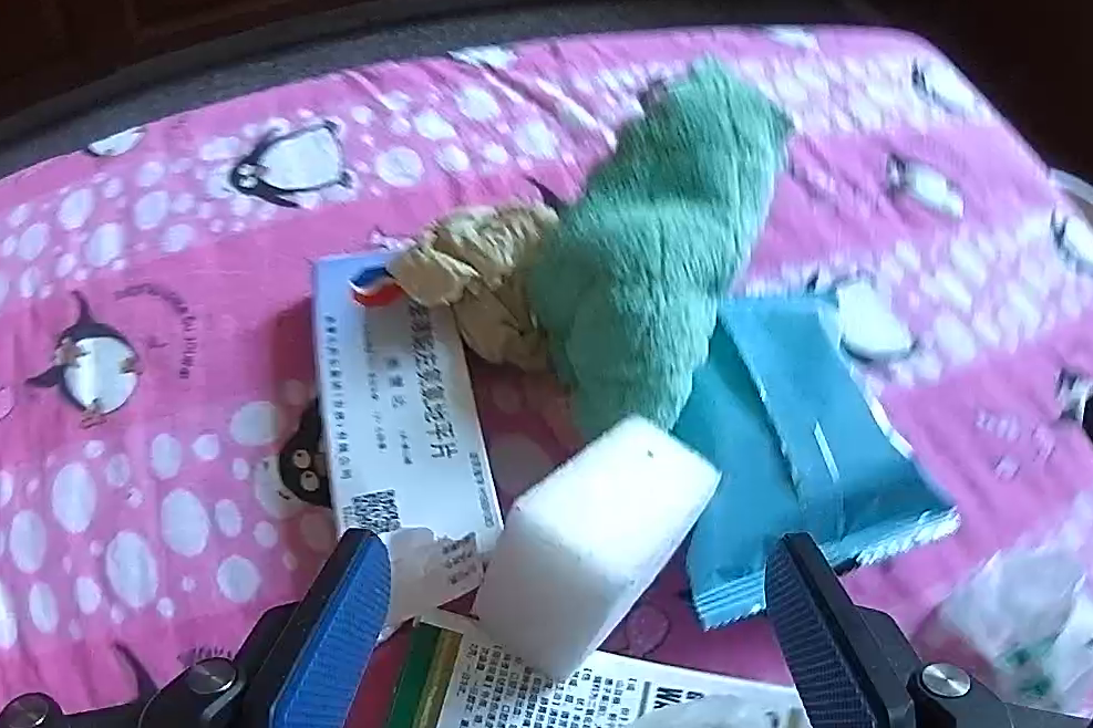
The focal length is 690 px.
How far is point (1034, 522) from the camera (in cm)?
22.3
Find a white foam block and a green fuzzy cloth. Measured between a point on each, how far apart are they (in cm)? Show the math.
White foam block: at (588, 538), depth ≈ 13.9 cm
Green fuzzy cloth: at (626, 283), depth ≈ 17.7 cm
Difference across the image ≈ 5.9 cm
Depth difference = 17.7 − 13.9 = 3.8 cm
Distance = √(difference across the image² + depth difference²) = √(5.9² + 3.8²) = 7.0 cm
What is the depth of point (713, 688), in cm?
15.9
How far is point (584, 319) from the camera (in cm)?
18.4
